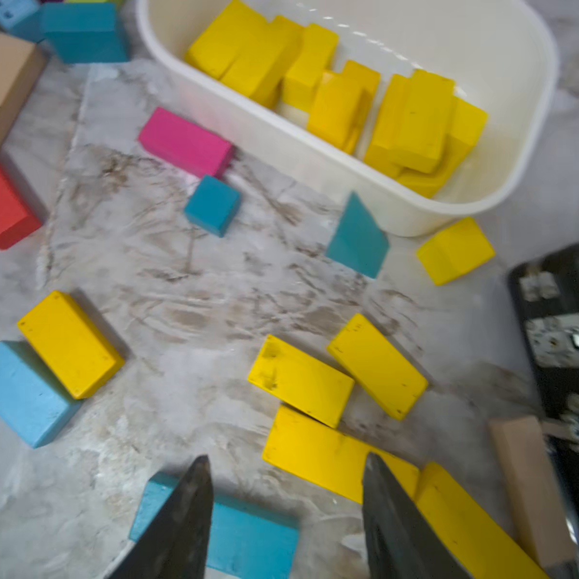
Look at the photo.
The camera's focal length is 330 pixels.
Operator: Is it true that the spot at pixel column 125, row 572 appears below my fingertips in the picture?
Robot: Yes.
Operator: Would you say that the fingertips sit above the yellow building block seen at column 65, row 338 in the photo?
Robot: No.
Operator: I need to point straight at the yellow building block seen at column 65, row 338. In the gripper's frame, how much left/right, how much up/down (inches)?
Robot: The alignment correction needed for the yellow building block seen at column 65, row 338 in the tool frame is 5 inches to the left and 1 inch down.
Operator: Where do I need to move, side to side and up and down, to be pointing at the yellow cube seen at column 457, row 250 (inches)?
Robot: The alignment correction needed for the yellow cube seen at column 457, row 250 in the end effector's frame is 4 inches to the right and 1 inch up.
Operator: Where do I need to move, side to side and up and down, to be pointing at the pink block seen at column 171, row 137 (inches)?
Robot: The alignment correction needed for the pink block seen at column 171, row 137 in the end effector's frame is 3 inches to the left and 3 inches up.
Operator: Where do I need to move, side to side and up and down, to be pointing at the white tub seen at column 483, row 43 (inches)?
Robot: The alignment correction needed for the white tub seen at column 483, row 43 in the end effector's frame is 5 inches to the right and 5 inches up.
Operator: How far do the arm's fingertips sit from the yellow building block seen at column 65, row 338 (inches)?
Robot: The Euclidean distance from the gripper fingertips to the yellow building block seen at column 65, row 338 is 7 inches.
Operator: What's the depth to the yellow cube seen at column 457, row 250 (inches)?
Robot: The estimated depth of the yellow cube seen at column 457, row 250 from the camera is 8 inches.
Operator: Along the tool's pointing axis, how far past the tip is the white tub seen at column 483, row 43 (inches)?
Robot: Moving straight along its axis, the tool tip reaches the level of the white tub seen at column 483, row 43 after 9 inches.
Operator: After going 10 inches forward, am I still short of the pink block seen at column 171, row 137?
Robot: no
